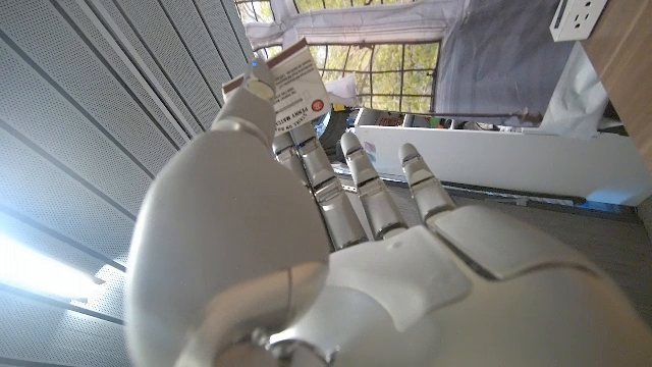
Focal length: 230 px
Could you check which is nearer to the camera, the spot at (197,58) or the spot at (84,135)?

spot at (84,135)

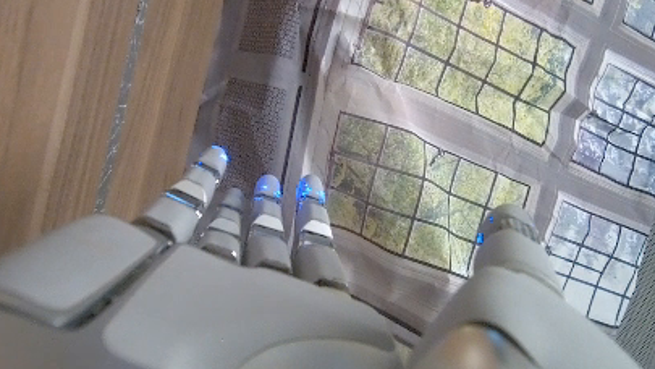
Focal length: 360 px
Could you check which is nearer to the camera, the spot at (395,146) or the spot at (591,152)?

spot at (395,146)

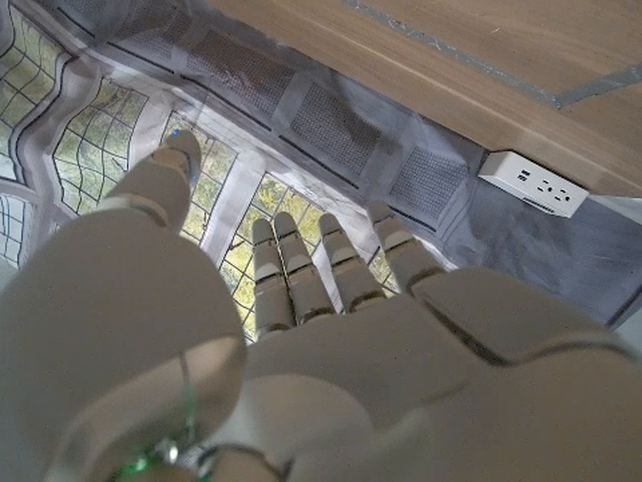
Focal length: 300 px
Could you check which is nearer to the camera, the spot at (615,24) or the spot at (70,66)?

spot at (615,24)

